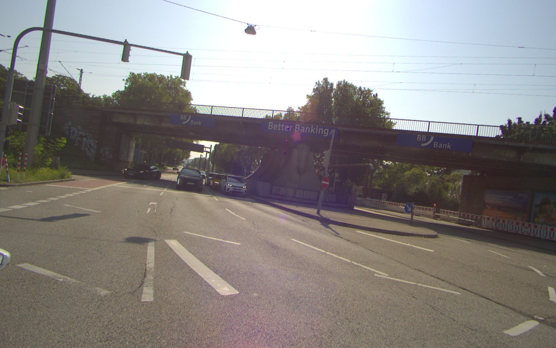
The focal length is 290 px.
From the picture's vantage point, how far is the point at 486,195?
2622cm

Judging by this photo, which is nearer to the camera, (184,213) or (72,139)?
(184,213)

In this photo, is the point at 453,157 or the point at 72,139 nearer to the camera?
the point at 453,157

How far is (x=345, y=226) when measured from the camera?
12314 mm

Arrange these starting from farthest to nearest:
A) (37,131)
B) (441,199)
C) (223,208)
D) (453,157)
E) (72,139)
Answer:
1. (441,199)
2. (72,139)
3. (453,157)
4. (37,131)
5. (223,208)

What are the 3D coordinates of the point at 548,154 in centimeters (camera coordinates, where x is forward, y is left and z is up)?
(2016, -1898, 185)

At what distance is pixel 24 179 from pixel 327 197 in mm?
17214

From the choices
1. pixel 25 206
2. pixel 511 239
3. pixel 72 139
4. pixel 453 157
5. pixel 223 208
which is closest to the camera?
pixel 25 206

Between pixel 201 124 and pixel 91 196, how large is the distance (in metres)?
16.6

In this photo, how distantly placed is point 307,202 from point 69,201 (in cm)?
1446

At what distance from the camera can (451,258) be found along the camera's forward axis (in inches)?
322

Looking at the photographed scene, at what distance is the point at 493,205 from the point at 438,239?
59.5 feet

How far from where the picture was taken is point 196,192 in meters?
20.3

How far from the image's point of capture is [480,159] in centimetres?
2354

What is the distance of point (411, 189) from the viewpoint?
121 ft

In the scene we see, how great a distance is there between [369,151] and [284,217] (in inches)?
661

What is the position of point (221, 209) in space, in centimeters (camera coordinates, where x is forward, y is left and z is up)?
(1249, 254, -118)

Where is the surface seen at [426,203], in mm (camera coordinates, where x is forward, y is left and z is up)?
(35717, -18477, -2637)

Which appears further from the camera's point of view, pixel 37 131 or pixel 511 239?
pixel 511 239

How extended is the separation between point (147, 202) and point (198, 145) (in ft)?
203

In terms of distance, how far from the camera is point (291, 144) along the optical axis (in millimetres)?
29092

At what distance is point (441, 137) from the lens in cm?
2101

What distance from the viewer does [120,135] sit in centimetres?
3201
